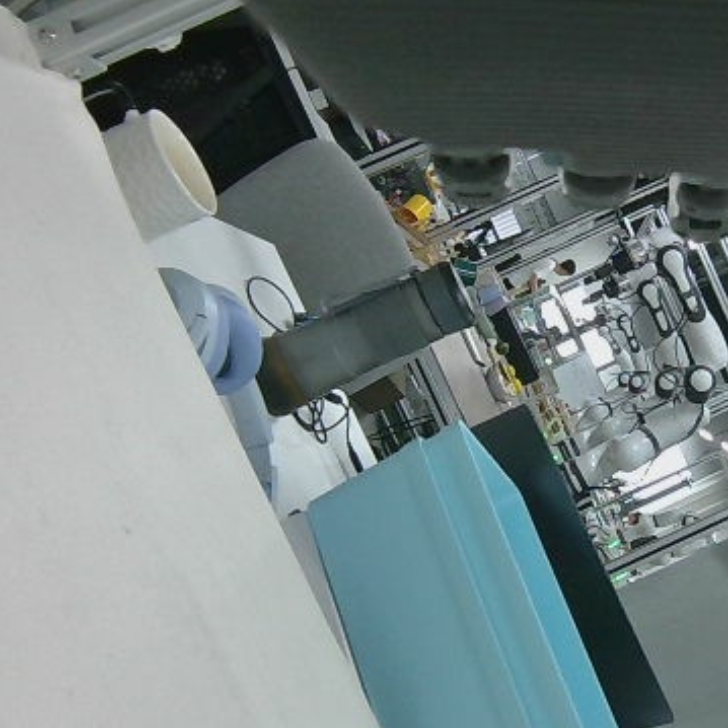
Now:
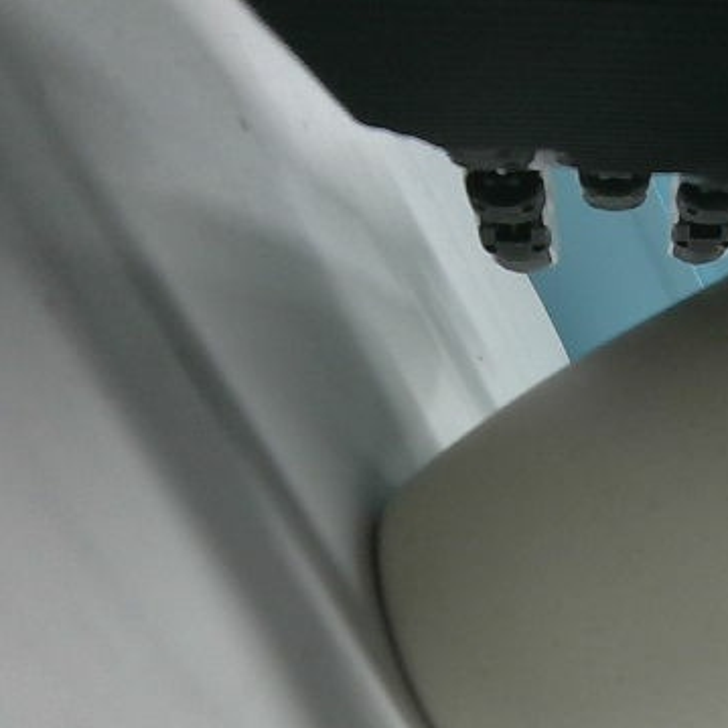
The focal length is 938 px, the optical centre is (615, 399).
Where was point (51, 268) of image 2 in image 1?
out of view
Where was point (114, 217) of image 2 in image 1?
out of view
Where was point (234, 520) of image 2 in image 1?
out of view
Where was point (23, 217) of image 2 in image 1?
out of view
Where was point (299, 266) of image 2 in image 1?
out of view
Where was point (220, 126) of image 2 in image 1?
out of view
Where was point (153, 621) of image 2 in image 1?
out of view
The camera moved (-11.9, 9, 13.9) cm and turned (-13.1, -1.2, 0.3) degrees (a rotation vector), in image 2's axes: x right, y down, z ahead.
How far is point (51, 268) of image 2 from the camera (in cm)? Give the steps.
In image 1: out of view, so can't triangulate
Depth by eye ≈ 10.1 cm
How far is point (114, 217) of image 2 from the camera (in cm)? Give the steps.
In image 1: out of view, so can't triangulate
Depth by eye ≈ 11.8 cm
